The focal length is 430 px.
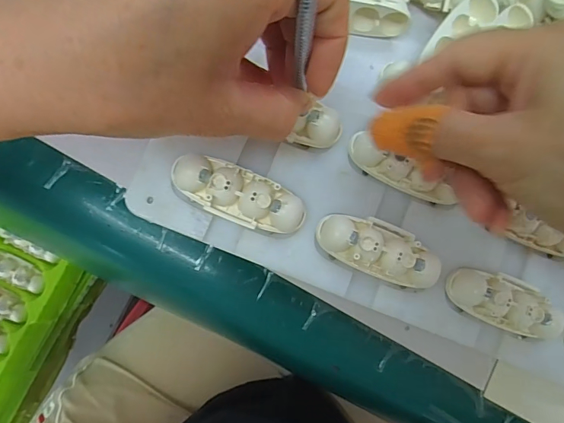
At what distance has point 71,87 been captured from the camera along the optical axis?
118 millimetres

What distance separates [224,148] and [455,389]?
0.181 metres

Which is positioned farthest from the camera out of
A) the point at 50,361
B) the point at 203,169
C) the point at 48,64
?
the point at 50,361

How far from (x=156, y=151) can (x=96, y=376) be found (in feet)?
0.861

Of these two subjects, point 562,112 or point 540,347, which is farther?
point 540,347

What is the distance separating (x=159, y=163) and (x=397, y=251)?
120 millimetres

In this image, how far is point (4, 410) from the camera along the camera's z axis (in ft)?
1.399

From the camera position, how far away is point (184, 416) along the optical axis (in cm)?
34.1

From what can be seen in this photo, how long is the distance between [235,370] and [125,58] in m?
0.300

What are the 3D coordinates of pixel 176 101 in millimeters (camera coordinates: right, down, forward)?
(-32, -33, 132)

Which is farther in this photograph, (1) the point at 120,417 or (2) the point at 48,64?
(1) the point at 120,417

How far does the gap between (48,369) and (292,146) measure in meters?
0.407

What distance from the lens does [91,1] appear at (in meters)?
0.113

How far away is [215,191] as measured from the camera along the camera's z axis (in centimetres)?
19.3

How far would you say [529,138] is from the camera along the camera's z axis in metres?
0.136

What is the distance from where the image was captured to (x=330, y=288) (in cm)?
21.0

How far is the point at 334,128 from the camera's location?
7.97 inches

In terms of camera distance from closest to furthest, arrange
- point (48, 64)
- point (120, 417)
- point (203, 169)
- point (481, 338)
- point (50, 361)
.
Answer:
point (48, 64), point (203, 169), point (481, 338), point (120, 417), point (50, 361)

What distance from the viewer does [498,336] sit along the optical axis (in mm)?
218

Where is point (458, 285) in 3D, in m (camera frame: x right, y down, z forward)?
(0.089, 0.037, 0.208)

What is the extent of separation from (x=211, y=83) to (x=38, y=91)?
4.7 cm

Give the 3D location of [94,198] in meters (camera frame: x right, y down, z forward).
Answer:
(-0.093, -0.006, 0.220)

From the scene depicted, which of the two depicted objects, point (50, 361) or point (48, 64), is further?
point (50, 361)
